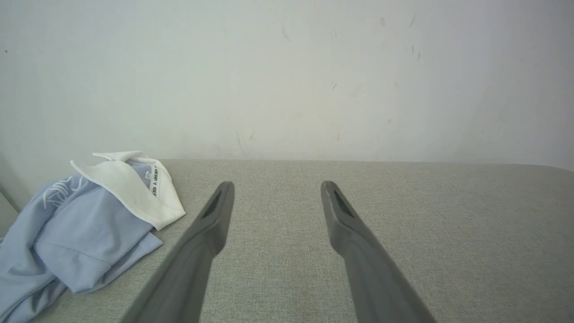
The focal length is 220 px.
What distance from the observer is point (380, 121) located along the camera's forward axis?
550 millimetres

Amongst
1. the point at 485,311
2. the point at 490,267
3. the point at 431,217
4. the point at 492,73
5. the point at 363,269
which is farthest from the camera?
the point at 492,73

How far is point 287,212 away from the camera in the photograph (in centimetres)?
30.0

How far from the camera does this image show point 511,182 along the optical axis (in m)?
0.38

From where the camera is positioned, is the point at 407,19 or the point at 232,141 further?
the point at 232,141

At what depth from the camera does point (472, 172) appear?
0.41 meters

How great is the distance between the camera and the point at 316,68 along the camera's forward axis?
19.10 inches

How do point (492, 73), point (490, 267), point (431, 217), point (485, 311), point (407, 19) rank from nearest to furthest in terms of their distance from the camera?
point (485, 311) → point (490, 267) → point (431, 217) → point (407, 19) → point (492, 73)

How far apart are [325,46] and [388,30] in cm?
13.0

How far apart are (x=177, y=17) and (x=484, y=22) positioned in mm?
633

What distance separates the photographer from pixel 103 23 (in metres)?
0.43

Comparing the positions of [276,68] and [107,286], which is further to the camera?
[276,68]

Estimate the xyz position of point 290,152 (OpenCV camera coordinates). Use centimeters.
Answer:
(0.8, -5.4, 60.0)

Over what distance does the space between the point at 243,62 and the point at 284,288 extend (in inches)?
17.76

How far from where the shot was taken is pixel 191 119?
55.0 centimetres

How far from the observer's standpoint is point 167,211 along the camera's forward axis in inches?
11.35

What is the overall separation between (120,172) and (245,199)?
165 mm

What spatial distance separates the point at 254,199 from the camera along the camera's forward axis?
1.067 ft

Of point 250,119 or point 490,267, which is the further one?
point 250,119

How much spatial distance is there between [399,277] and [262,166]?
0.37 m

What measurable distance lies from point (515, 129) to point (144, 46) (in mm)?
932

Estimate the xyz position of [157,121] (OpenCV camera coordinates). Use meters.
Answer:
(-0.330, -0.129, 0.552)

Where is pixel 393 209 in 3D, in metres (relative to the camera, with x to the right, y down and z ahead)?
(0.149, 0.052, 0.307)
